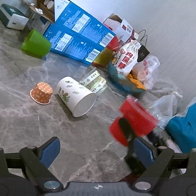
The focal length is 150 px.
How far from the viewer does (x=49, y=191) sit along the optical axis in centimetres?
5.4

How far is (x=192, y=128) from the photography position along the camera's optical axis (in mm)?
661

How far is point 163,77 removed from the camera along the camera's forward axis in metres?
0.869

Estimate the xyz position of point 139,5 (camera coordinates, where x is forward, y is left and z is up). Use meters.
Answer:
(0.953, -0.302, 0.678)

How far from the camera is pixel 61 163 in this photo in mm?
226

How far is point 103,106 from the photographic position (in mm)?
491

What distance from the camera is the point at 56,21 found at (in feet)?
1.564

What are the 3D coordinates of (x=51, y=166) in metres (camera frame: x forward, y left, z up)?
(0.209, 0.070, -0.103)

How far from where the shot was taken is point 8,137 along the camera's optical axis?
19.5 centimetres

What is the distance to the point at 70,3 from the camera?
1.472ft

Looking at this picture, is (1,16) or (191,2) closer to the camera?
(1,16)

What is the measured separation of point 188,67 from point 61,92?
967 millimetres

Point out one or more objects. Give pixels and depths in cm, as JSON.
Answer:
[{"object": "blue boxes", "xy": [76, 40], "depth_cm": 59.7}]

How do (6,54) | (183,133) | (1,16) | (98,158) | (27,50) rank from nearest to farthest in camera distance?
1. (98,158)
2. (6,54)
3. (27,50)
4. (1,16)
5. (183,133)

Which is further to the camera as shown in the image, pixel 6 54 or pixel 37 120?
pixel 6 54

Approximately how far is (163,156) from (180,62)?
3.599 feet

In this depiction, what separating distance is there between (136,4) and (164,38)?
0.341m

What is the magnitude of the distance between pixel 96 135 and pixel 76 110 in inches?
2.97
